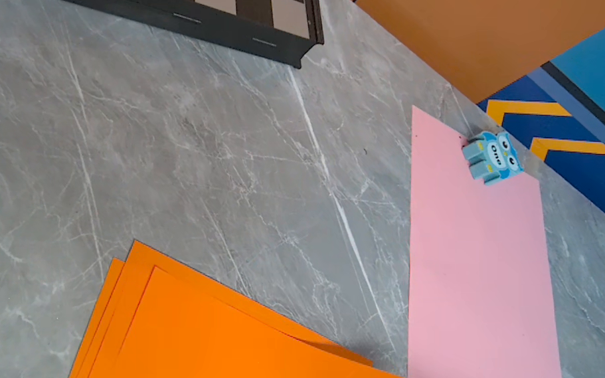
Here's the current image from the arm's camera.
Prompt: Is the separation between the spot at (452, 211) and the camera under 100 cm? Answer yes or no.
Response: yes

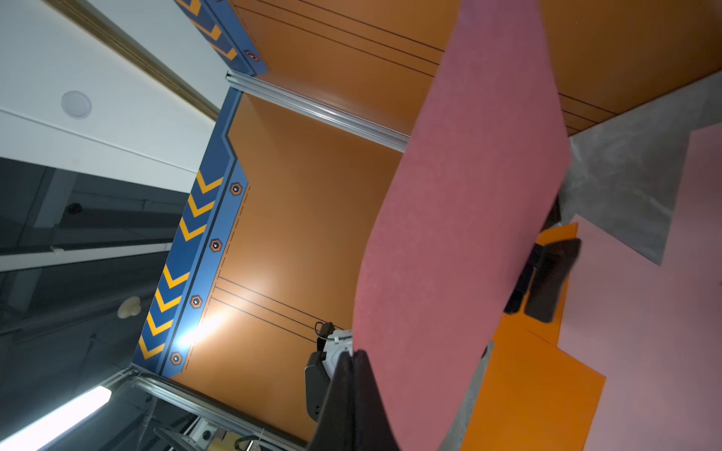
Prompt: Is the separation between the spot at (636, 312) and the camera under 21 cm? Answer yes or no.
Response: no

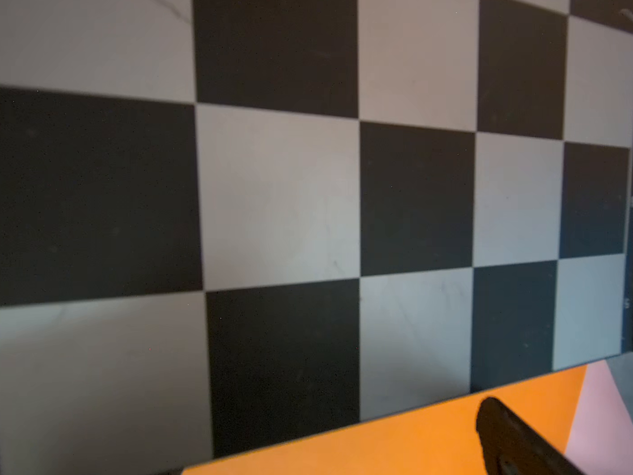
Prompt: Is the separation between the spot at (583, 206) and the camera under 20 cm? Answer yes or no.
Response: yes

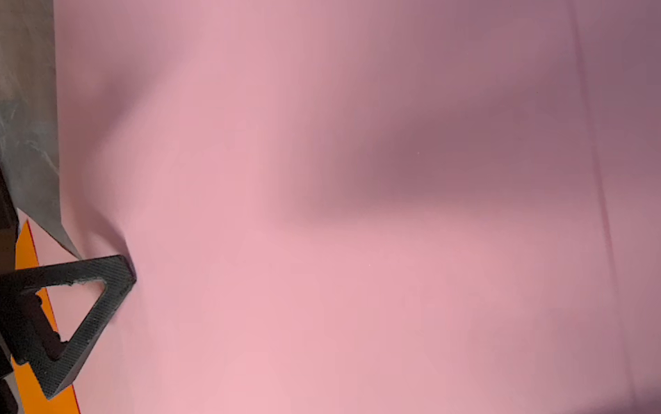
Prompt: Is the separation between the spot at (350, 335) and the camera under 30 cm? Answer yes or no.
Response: yes

